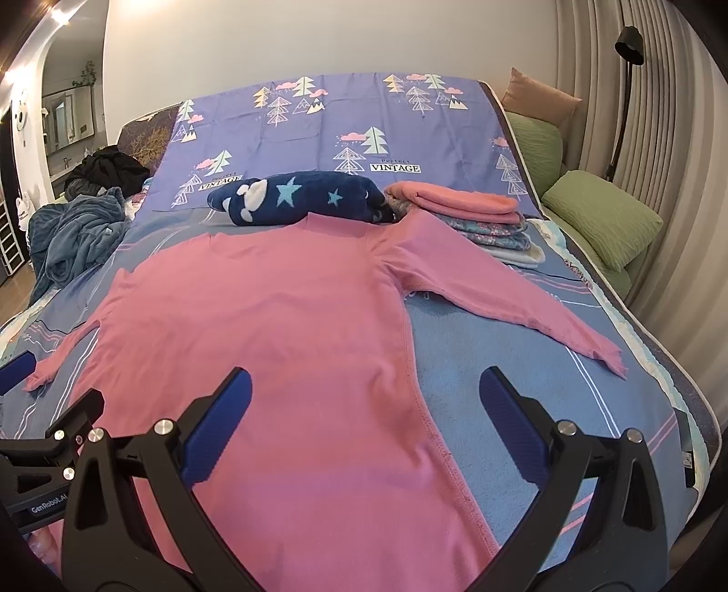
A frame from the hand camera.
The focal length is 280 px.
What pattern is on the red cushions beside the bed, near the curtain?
The cushions there aren't red; they're green and a tan or pinkish one.
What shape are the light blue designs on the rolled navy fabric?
They are star-shaped.
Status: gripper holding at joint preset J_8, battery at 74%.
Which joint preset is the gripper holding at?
Joint preset J_8
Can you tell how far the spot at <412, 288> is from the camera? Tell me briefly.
It's 31.2 cm away.
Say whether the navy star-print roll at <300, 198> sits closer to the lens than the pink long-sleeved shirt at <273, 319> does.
no
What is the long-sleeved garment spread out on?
It is spread out on a bed with a blue cover.
